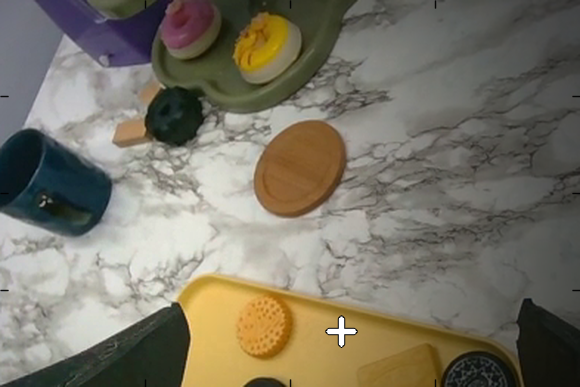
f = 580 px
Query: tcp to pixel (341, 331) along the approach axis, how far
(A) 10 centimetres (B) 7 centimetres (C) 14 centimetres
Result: (C)
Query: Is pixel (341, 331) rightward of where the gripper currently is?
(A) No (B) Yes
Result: (A)
